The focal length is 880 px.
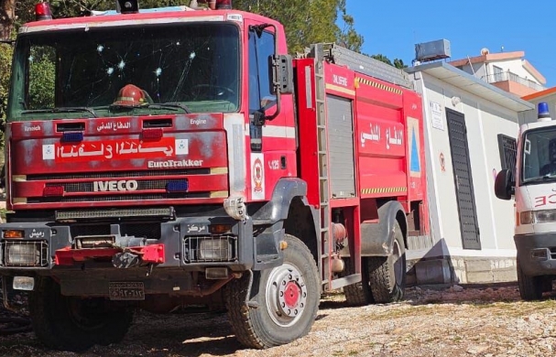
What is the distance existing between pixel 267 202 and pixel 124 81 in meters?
1.67

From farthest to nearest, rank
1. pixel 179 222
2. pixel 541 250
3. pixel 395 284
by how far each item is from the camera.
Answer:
1. pixel 395 284
2. pixel 541 250
3. pixel 179 222

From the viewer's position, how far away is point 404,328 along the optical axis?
27.1ft

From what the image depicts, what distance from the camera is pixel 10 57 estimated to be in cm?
1387

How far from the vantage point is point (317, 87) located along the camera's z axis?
30.5ft

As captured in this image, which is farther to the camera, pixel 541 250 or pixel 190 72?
pixel 541 250

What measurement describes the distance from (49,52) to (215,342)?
10.9 ft

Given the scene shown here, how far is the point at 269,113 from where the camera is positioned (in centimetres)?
796

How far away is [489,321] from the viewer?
793cm

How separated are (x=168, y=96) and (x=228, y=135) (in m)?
0.69

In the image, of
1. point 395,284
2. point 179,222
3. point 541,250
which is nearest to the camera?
point 179,222

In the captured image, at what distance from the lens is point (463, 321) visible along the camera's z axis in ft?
26.7

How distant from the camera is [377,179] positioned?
1106 centimetres

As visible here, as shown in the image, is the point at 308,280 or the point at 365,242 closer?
the point at 308,280

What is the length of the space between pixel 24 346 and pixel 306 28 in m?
13.3

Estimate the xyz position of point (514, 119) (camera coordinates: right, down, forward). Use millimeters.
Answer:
(6548, -1637, 24115)

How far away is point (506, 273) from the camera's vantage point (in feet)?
60.3

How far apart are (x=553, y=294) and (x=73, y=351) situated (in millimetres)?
5758

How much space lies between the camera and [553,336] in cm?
679

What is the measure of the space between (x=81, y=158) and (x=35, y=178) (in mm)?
488

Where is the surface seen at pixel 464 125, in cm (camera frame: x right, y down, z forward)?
(407, -115, 1898)

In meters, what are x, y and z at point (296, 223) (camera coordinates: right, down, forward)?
(0.18, 0.46, 8.82)

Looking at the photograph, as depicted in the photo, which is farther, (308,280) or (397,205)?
(397,205)
